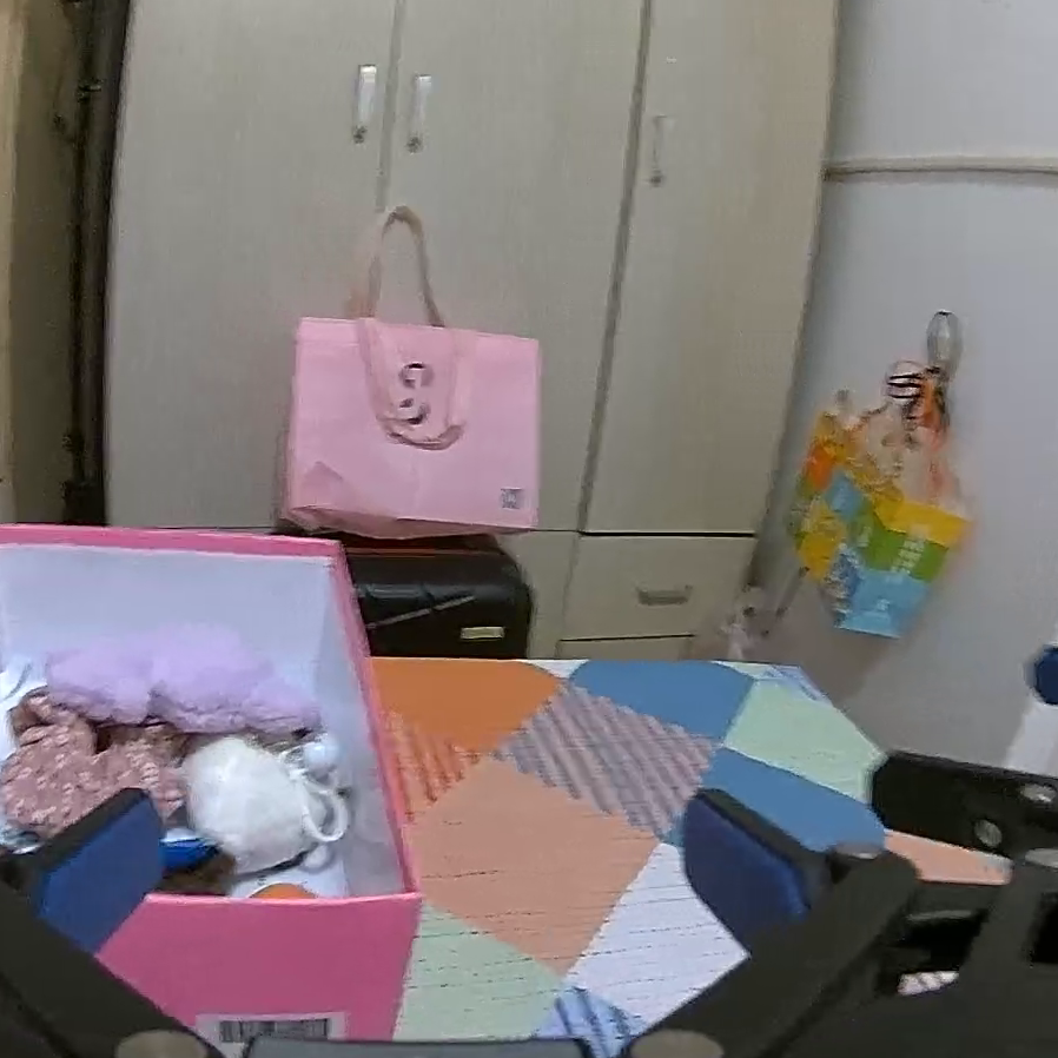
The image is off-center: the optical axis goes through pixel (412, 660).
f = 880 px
- Identify the fluffy lilac plush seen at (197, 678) and give its position relative to the camera as x, y, z in cm, using the axes x right, y down, z forward.
= (-9.1, 3.6, 36.6)
